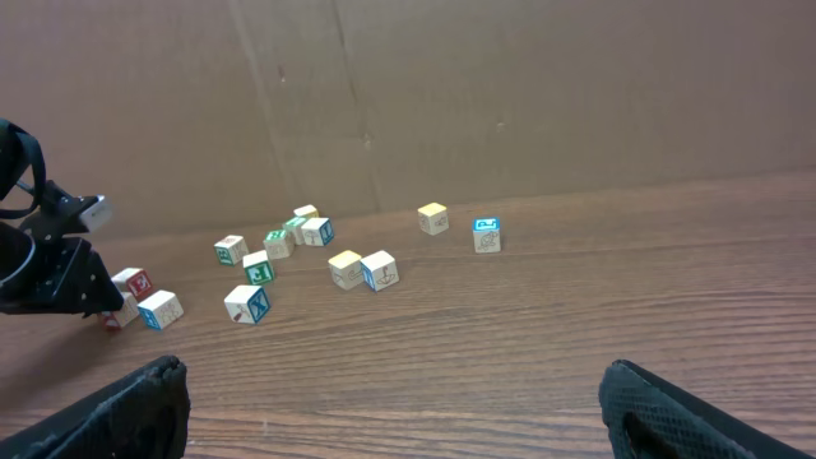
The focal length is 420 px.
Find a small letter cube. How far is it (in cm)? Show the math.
Pixel: (486, 225)
Endpoints: (485, 218), (487, 251)
Span in the image = sqrt((487 - 485)**2 + (251 - 218)**2) = 33 px
Real span ~ 3.9 cm
Depth = focal length * real span / span in the image = 420 * 3.9 / 33 = 49.6 cm
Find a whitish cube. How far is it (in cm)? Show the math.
Pixel: (160, 307)
Endpoints: (152, 296), (169, 322)
Span in the image = sqrt((169 - 152)**2 + (322 - 296)**2) = 31 px
Real span ~ 3.6 cm
Depth = focal length * real span / span in the image = 420 * 3.6 / 31 = 48.8 cm
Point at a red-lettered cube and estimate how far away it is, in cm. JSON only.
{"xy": [131, 281], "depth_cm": 53.3}
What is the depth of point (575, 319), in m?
0.362
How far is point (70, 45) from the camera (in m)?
0.629
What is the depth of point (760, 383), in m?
0.275
